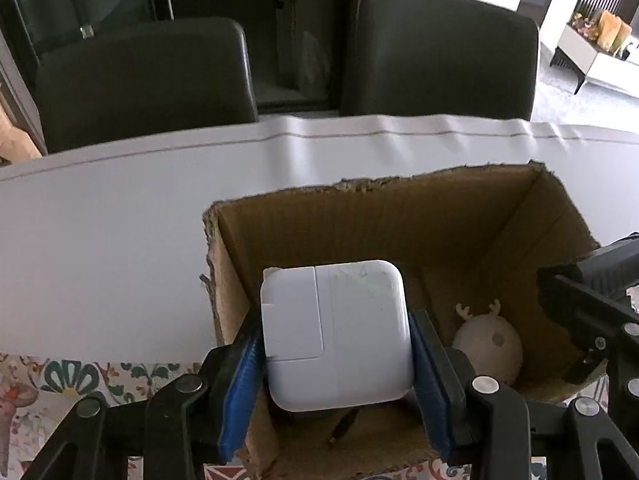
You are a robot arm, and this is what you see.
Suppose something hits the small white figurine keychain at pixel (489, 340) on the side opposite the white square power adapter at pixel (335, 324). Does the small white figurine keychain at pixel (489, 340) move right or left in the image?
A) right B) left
B
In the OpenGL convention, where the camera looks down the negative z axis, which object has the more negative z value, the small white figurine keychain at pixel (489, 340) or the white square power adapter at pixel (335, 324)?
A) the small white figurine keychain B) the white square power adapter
A
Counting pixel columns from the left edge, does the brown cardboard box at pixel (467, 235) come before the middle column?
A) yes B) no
B
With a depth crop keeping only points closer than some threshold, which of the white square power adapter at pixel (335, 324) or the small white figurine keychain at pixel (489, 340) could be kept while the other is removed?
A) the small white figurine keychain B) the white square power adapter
B
